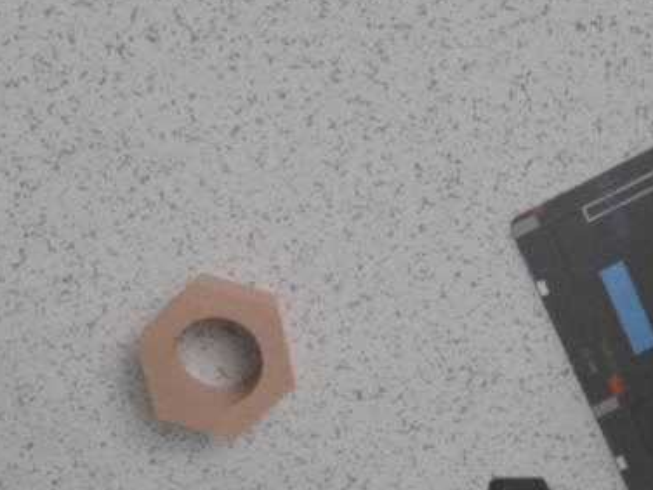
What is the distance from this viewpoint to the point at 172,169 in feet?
0.550

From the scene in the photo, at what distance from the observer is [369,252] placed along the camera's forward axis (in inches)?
6.84

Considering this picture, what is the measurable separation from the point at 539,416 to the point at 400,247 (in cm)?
5.6

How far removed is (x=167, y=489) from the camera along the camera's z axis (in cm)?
17.5

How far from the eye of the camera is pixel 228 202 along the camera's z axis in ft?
0.556

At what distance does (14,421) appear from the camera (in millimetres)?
170

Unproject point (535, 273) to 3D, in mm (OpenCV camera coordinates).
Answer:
(50, 7, 177)

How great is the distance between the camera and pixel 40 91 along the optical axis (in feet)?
0.536

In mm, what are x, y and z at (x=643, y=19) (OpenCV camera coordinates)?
(71, -50, 174)

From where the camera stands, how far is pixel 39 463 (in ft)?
0.562

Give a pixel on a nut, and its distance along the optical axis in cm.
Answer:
(200, 397), 16.2 cm

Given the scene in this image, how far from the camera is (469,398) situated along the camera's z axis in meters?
0.180
